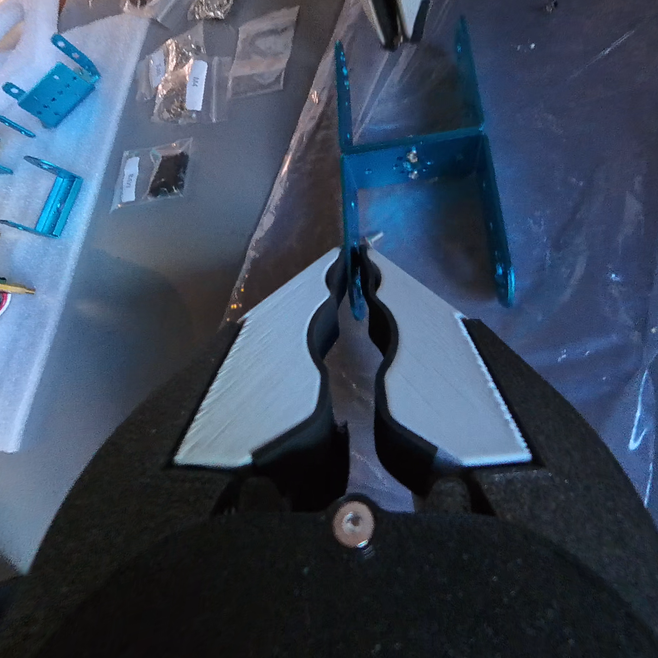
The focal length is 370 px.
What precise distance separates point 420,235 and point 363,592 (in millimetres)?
132

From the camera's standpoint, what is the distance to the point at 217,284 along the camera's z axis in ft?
0.638

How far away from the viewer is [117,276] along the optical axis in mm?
226

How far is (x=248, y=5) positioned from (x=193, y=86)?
7.0 centimetres

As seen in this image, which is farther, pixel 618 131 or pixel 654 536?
pixel 618 131

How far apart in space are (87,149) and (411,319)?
0.901ft

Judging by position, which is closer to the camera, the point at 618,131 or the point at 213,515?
the point at 213,515

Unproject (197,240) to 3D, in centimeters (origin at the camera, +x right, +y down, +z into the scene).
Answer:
(-7.1, -5.1, 20.5)

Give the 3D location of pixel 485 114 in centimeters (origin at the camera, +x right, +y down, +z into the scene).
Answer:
(7.0, -9.6, 14.9)

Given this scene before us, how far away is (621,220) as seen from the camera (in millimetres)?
123

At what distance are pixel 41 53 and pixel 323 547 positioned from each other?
15.76 inches

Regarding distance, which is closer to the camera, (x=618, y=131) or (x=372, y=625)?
(x=372, y=625)

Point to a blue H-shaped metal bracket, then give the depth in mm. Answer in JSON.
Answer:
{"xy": [415, 161], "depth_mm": 142}

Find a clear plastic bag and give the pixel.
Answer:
(586, 130)

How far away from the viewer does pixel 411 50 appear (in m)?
0.168

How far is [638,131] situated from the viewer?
123 millimetres

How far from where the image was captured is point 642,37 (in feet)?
0.414

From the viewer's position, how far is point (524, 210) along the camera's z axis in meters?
0.137

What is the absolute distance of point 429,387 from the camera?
0.078 meters
